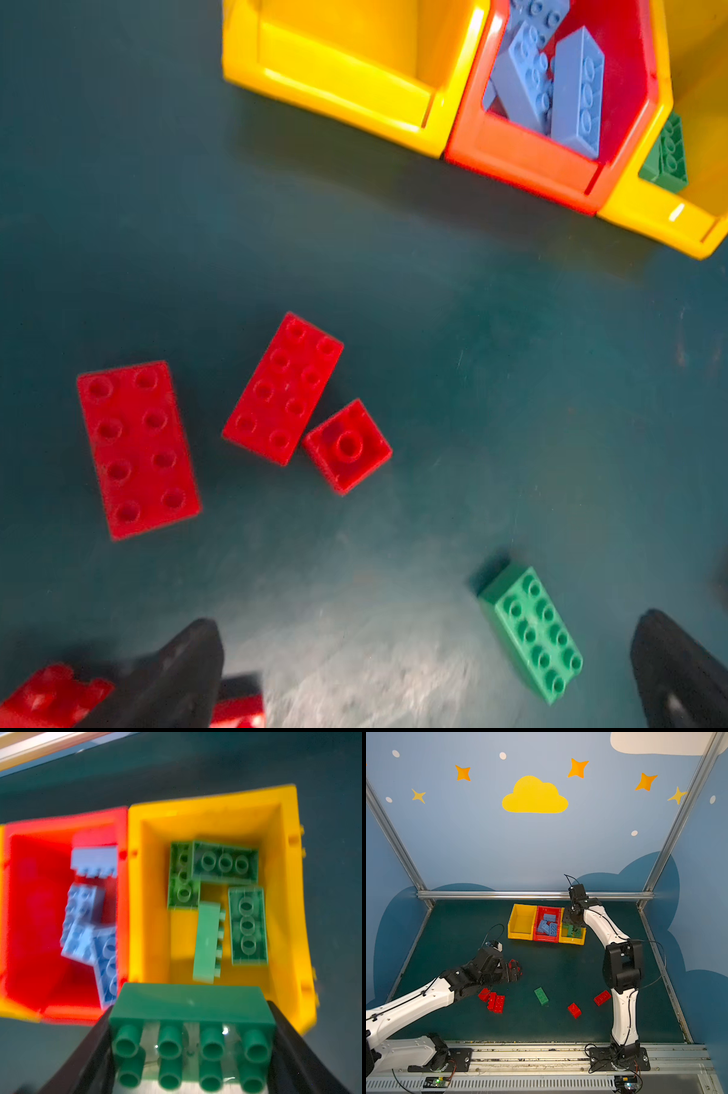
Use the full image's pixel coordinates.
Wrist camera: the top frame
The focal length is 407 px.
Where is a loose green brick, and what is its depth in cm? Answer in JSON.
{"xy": [533, 629], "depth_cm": 22.9}
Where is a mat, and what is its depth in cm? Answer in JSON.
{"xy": [542, 378], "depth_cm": 28.2}
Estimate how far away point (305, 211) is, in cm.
23.3
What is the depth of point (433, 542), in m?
0.234
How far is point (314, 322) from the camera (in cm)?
22.6
